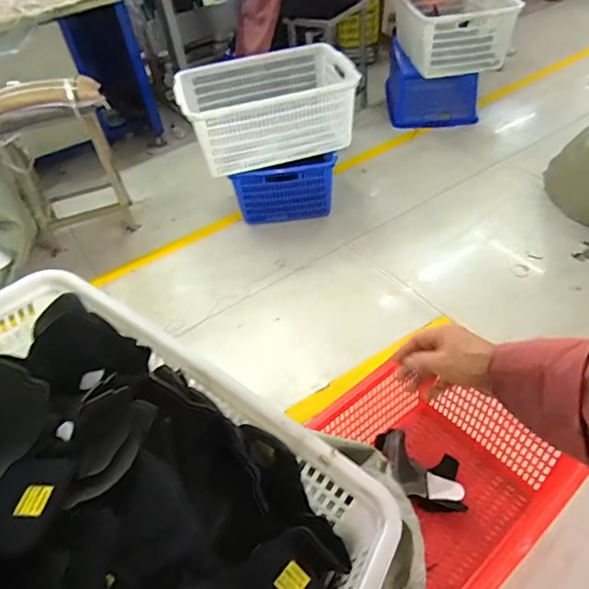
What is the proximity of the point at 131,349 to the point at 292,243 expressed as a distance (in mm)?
1079

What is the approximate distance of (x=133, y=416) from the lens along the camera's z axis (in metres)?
0.572

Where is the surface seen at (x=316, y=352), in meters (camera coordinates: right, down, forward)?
(0.063, 0.169, 1.403)

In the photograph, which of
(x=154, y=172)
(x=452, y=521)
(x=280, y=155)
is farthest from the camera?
(x=154, y=172)

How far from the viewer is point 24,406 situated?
55.8cm

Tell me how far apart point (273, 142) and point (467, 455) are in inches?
43.05

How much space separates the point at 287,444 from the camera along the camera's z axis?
579mm

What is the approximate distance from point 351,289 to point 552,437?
1.043m

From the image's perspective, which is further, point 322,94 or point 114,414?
point 322,94

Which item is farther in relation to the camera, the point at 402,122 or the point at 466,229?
the point at 402,122

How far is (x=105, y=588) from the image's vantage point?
0.478 m

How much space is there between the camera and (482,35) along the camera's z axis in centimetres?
184.7

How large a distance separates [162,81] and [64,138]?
93.6 cm

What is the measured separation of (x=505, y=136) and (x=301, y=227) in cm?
105.5

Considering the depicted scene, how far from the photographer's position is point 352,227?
173.1 cm

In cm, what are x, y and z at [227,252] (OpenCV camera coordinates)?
(-22.9, -14.3, 164.9)

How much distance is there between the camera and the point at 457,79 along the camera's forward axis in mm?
1993

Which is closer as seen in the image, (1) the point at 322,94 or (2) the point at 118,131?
(1) the point at 322,94

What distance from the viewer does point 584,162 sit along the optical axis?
1549 millimetres

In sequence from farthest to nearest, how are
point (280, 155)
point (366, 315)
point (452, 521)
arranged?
point (280, 155), point (366, 315), point (452, 521)

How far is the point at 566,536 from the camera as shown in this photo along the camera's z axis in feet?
3.109

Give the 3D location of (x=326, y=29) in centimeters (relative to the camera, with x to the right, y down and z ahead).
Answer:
(12.6, -105.0, 192.2)

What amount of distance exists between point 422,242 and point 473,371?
1.210 metres
